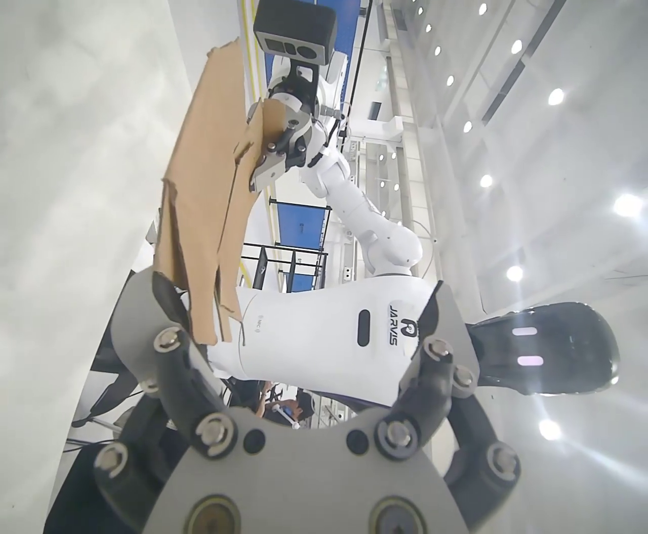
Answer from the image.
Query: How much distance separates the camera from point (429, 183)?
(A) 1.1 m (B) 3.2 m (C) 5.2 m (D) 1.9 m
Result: C
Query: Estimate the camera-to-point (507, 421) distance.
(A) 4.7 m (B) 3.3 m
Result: B
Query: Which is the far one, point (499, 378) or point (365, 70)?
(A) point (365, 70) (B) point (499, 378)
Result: A
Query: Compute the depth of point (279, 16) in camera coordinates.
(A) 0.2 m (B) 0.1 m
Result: A
